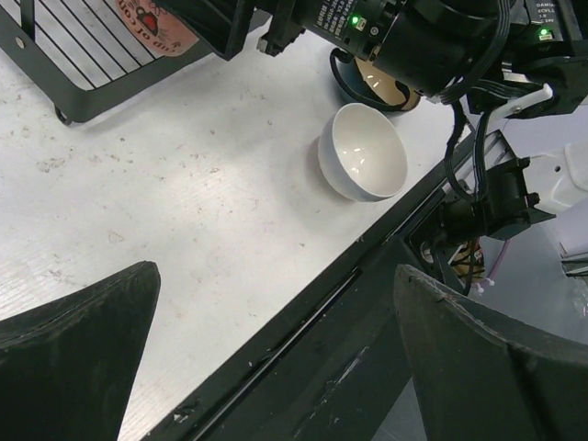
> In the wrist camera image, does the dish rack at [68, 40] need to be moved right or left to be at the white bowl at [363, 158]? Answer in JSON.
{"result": "right"}
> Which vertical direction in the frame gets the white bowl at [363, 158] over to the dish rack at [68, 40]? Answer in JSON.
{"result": "up"}
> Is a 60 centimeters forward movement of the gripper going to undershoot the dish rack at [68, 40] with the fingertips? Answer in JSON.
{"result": false}
